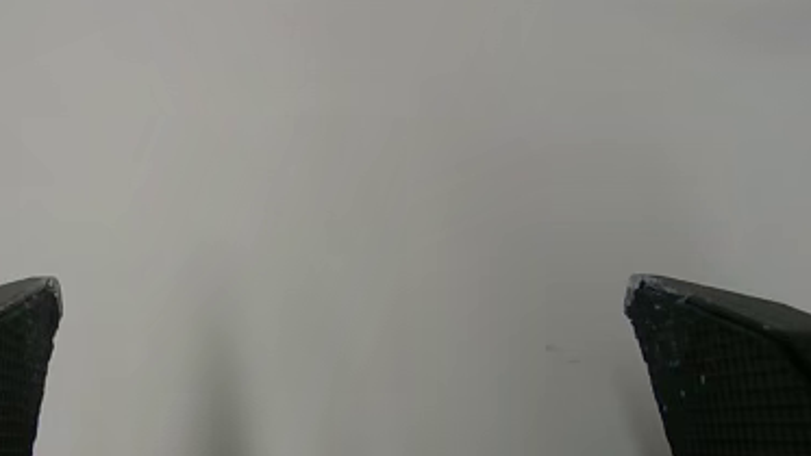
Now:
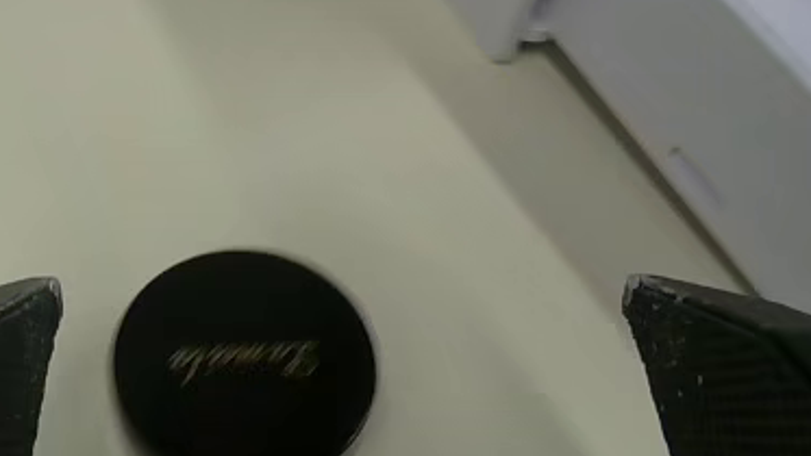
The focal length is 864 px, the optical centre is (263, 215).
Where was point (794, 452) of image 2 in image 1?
on the gripper
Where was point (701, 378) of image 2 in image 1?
on the gripper
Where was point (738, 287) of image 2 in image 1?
out of view
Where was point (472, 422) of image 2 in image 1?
out of view
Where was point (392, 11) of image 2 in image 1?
out of view
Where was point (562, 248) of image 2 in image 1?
out of view
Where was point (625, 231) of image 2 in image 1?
out of view
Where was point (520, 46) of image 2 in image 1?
out of view
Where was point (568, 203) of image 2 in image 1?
out of view
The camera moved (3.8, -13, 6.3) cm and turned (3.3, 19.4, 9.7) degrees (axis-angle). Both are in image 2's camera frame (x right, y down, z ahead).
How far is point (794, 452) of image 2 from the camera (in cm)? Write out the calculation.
Same point in image 1: it moves with the camera, so can't triangulate
Estimated depth: about 7.1 cm
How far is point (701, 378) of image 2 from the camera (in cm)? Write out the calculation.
Same point in image 1: it moves with the camera, so can't triangulate
Estimated depth: about 8.6 cm
